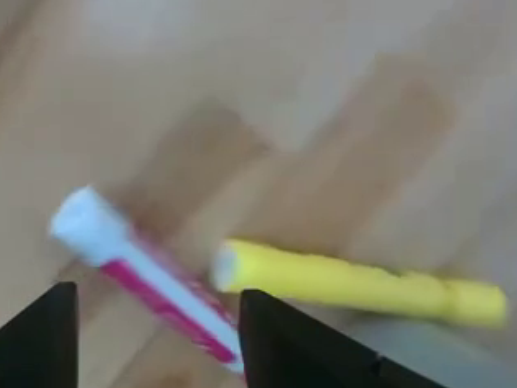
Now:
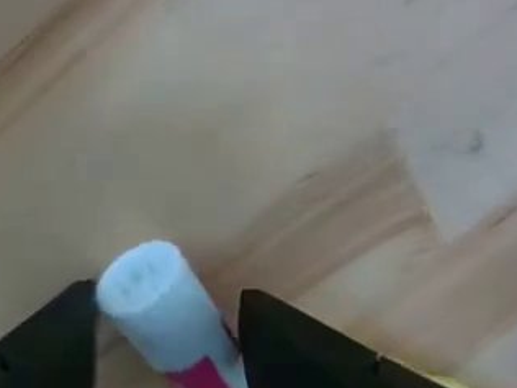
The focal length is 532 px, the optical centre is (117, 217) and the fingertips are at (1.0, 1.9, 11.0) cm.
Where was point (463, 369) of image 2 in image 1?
[346, 250]
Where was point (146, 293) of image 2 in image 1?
[83, 223]
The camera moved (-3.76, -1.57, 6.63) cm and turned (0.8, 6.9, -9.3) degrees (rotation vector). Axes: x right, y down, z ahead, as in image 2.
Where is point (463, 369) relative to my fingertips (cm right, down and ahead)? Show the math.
In image 1: (346, 250)
Lens distortion: small
Corrected for the turn = (346, 250) rotated by (-0.8, -6.9, 9.3) degrees = (266, 286)
Shift in x = 266 - 463 = -197 px
Pixels from centre = 266 - 117 = 149 px
Depth = (focal length * move right - pixels from centre * move ahead) / shift = (532 * (-3.76) - 149 * 6.63) / (-197) = (-2000.32 - 987.87) / (-197) = -2988.19 / (-197) = 15.2 cm
Right of the camera = (x - centre x) * depth / focal length = (463 - 117) * 15.2 / 532 = 9.9 cm
Down from the camera = (y - centre y) * depth / focal length = (369 - 217) * 15.2 / 532 = 4.3 cm
Offset = (right, down, depth) - fingertips = (9.9, 4.3, 15.2) - (1.0, 1.9, 11.0) = (8.9, 2.4, 4.2) cm
Would the fingertips close on that exact spot? no
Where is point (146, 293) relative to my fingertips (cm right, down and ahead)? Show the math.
In image 1: (83, 223)
Lens distortion: small
Corrected for the turn = (83, 223) rotated by (-0.8, -6.9, 9.3) degrees = (17, 220)
Shift in x = 17 - 146 = -129 px
Pixels from centre = 17 - 117 = -100 px
Depth = (focal length * move right - pixels from centre * move ahead) / shift = (532 * (-3.76) - (-100) * 6.63) / (-129) = (-2000.32 - (-663)) / (-129) = -1337.32 / (-129) = 10.4 cm
Right of the camera = (x - centre x) * depth / focal length = (146 - 117) * 10.4 / 532 = 0.6 cm
Down from the camera = (y - centre y) * depth / focal length = (293 - 217) * 10.4 / 532 = 1.5 cm
Offset = (right, down, depth) - fingertips = (0.6, 1.5, 10.4) - (1.0, 1.9, 11.0) = (-0.4, -0.4, -0.6) cm
Would the fingertips close on that exact spot? yes
